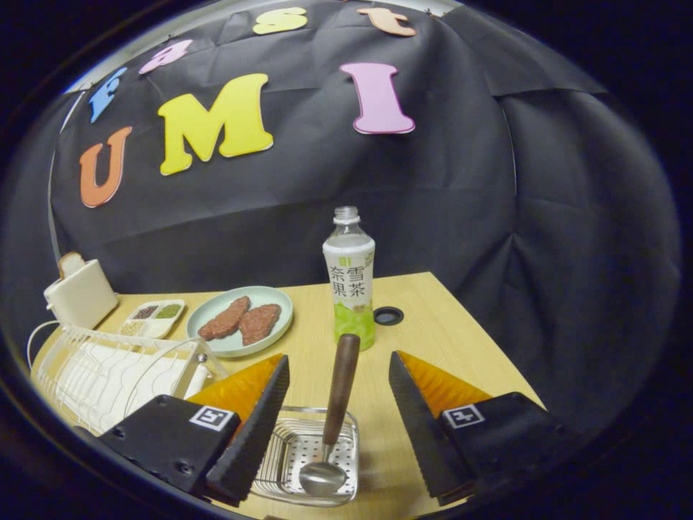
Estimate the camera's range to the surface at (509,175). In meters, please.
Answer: About 0.539 meters from the camera.
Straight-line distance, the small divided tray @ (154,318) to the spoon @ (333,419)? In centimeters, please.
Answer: Looks like 48.1 centimeters.
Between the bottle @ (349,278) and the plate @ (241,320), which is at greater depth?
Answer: I'd go with the plate.
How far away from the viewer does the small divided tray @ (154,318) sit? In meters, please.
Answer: Roughly 0.359 meters from the viewpoint.
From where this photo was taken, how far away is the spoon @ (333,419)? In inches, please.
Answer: 4.3 inches or so.
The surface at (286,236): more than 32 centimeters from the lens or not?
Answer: yes
